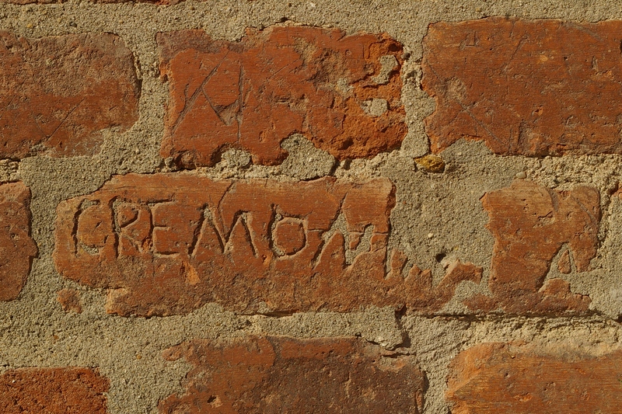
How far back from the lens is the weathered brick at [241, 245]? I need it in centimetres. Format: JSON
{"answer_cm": 37.8}
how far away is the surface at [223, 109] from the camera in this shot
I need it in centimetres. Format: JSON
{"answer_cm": 37.7}
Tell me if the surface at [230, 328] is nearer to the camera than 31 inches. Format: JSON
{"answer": true}
